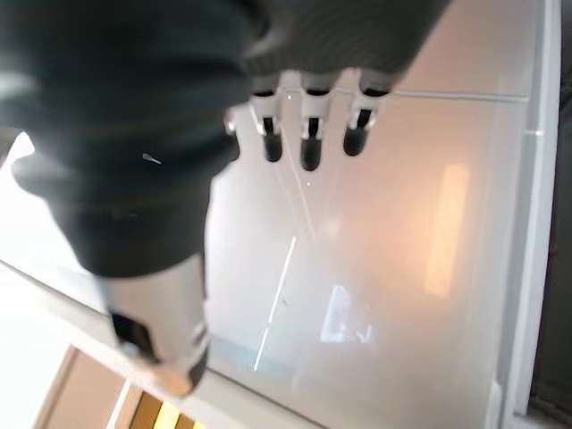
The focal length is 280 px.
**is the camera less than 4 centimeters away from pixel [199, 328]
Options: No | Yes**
No

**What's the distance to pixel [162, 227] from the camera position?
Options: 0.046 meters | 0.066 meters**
0.066 meters

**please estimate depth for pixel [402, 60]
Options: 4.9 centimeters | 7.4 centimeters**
7.4 centimeters

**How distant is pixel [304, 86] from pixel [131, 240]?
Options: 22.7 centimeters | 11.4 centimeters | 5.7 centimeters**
11.4 centimeters

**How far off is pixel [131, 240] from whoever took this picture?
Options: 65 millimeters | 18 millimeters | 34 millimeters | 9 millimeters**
65 millimeters

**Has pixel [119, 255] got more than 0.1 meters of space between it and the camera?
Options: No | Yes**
No

